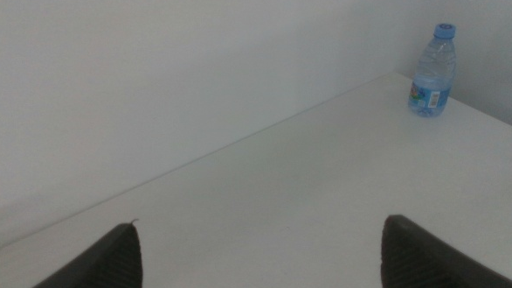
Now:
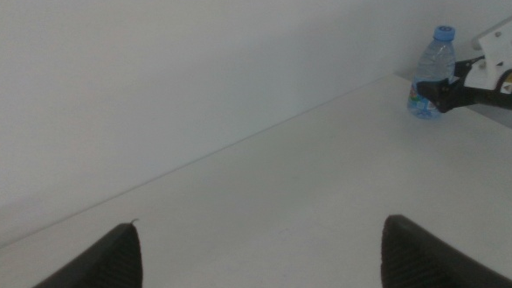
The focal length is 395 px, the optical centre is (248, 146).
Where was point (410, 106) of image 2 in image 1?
[411, 104]
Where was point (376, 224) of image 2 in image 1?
[376, 222]
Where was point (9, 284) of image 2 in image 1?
[10, 284]
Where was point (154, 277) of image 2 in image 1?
[155, 276]
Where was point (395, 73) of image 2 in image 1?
[395, 71]
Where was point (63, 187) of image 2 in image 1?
[64, 187]
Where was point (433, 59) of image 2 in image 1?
[434, 57]
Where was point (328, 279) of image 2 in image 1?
[328, 278]
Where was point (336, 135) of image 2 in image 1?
[337, 133]
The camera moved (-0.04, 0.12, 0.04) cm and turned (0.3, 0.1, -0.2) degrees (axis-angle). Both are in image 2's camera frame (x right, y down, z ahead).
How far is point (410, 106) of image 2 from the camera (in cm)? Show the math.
Same point in image 1: (411, 104)
Lens distortion: small
Corrected for the turn = (411, 104) rotated by (-0.3, -0.1, 0.2) degrees = (410, 107)
Disparity in y = 107 - 106 = 1 px, too small to triangulate
Depth: about 73.4 cm
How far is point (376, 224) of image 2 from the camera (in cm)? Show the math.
Same point in image 1: (376, 222)
Lens distortion: small
Corrected for the turn = (376, 222) rotated by (-0.3, -0.1, 0.2) degrees = (375, 225)
Disparity in x = 375 - 376 = -1 px, too small to triangulate
Depth: about 56.2 cm
